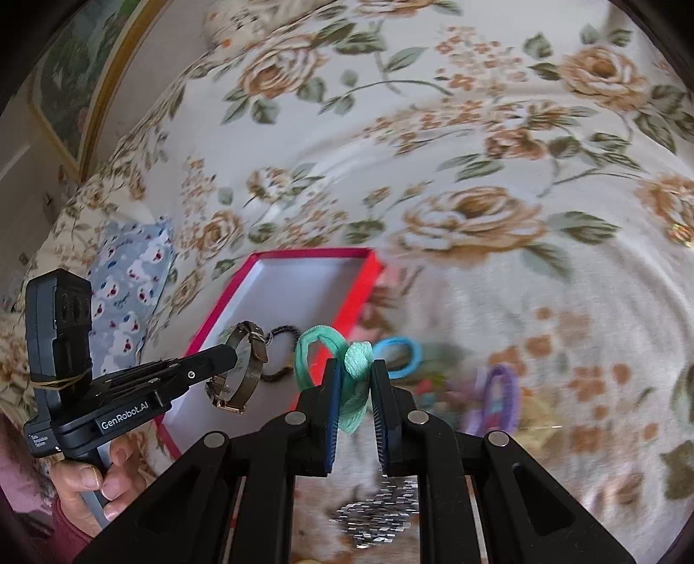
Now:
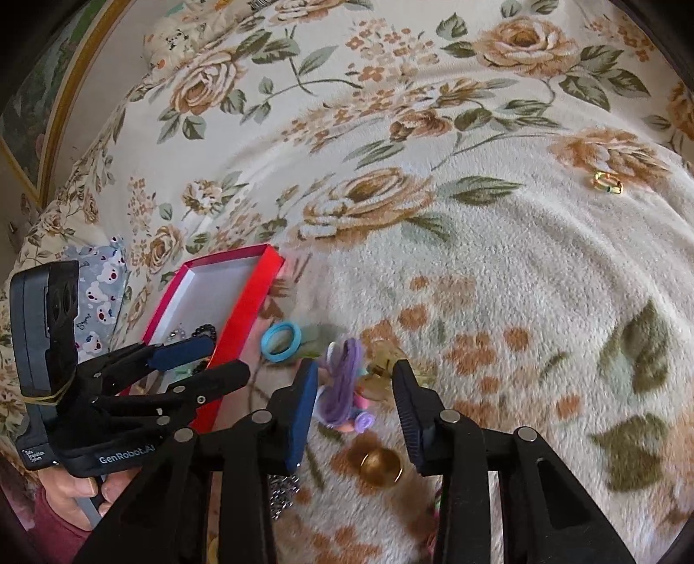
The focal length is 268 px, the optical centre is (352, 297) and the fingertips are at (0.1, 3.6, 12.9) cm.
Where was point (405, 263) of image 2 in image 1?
[529, 292]
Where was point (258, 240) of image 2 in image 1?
[347, 240]
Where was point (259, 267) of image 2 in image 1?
[363, 271]
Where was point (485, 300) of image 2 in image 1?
[598, 337]
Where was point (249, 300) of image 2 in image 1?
[351, 306]
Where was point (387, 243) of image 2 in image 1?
[508, 268]
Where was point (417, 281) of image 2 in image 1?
[542, 312]
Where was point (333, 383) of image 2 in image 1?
[482, 408]
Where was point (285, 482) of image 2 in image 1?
[401, 502]
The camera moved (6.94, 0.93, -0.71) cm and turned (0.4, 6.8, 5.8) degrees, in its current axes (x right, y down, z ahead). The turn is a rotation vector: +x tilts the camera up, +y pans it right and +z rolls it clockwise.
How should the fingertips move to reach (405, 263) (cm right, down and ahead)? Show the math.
In image 1: (529, 292)
Lens distortion: too large to triangulate
Estimated depth ≈ 18.4 cm
Right of the camera = (x - centre x) * depth / focal length = (405 - 352) * 18.4 / 268 = 3.6 cm
Down from the camera = (y - centre y) * depth / focal length = (263 - 297) * 18.4 / 268 = -2.3 cm
Offset = (right, down, depth) - fingertips = (3.6, -2.3, 18.4) - (0.1, 3.6, 12.9) = (3.5, -5.9, 5.5) cm
Between the fingers? no
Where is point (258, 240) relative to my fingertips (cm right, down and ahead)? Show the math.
In image 1: (347, 240)
Lens distortion: too large to triangulate
Estimated depth ≈ 32.1 cm
Right of the camera ≈ -12.0 cm
Down from the camera ≈ -7.3 cm
Offset = (right, down, depth) - fingertips = (-12.0, -7.3, 32.1) - (0.1, 3.6, 12.9) = (-12.1, -10.9, 19.2) cm
Between the fingers? no
